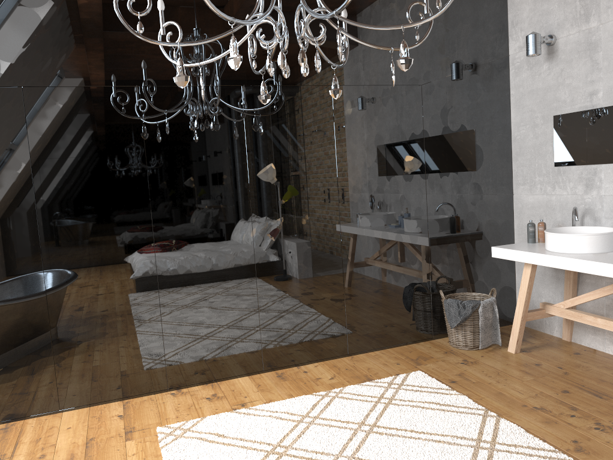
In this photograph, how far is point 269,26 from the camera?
3.62 meters

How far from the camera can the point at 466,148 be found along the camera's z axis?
4242 mm

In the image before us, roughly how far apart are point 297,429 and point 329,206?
1.60 m

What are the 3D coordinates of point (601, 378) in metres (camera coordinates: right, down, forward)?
(1.83, 0.92, 3.30)

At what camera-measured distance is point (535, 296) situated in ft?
14.1

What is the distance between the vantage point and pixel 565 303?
12.1 feet

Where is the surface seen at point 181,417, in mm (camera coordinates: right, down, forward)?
(-742, 1107, 3150)

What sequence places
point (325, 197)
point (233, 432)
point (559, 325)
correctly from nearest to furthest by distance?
point (233, 432)
point (325, 197)
point (559, 325)

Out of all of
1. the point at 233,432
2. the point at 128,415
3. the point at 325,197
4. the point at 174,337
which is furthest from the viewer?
the point at 325,197

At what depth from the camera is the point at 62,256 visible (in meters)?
3.27

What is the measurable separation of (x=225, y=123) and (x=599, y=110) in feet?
8.25

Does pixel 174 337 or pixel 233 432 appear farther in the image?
pixel 174 337

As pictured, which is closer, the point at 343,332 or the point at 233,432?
the point at 233,432

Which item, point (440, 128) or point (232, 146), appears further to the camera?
point (440, 128)

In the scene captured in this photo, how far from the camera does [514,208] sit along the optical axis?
4437 mm

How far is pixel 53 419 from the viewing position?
3.24 metres

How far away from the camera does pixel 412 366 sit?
3712 mm

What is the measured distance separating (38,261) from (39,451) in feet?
3.56

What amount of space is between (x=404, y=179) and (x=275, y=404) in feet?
6.29

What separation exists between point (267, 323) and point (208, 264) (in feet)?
1.98

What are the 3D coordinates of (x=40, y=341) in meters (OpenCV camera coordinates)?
(-1.63, 0.68, 3.26)

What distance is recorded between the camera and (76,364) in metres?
3.34

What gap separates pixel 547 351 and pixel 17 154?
3.76m
